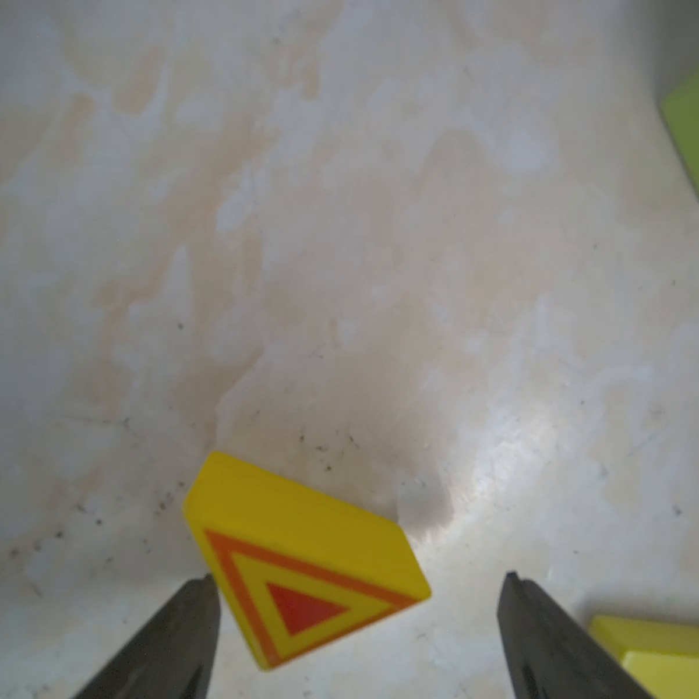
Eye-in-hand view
How far away is the yellow triangle block at (301, 562) from the hand's fingertips, in inches? Round it. Number only.

1

